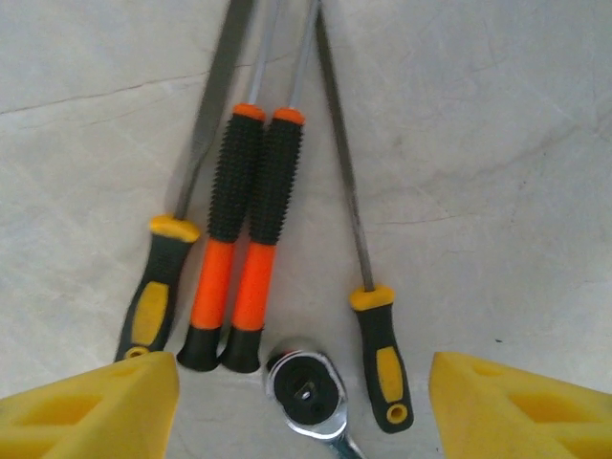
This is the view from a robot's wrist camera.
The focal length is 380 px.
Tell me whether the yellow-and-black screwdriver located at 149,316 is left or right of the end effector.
Left
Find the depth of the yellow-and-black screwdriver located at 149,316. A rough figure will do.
About 13 cm
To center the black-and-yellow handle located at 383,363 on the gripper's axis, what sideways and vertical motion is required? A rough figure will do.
Right by 3 cm; down by 4 cm
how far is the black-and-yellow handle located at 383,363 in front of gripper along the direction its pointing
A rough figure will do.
About 4 cm
